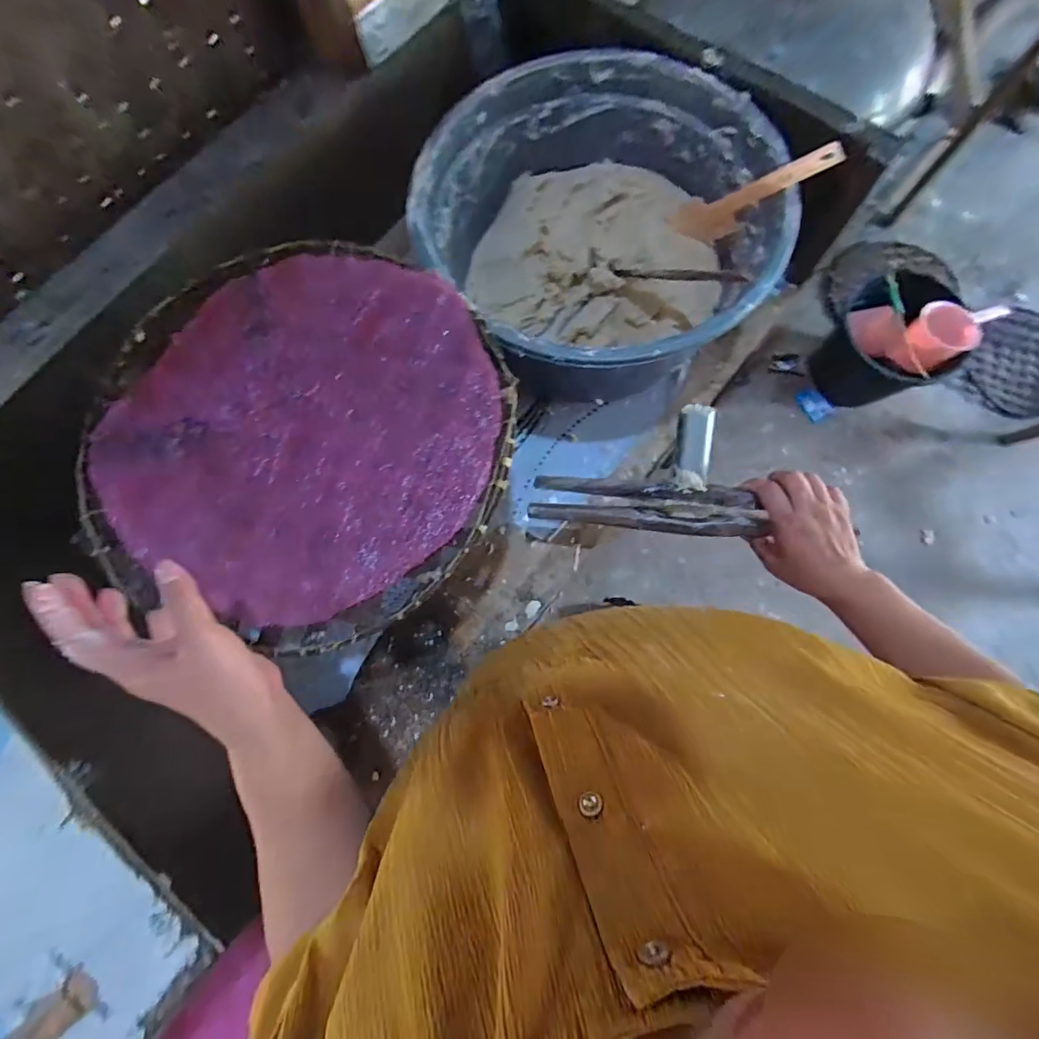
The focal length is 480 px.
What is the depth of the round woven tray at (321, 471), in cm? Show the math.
Opposite edges: (77, 452), (512, 452)
Actual size ≈ 39.3 cm
Size in pixels = 512 - 77 = 435 px
Distance = focal length * actual size / size in pixels = 480 * 39.3 / 435 = 43.4 cm
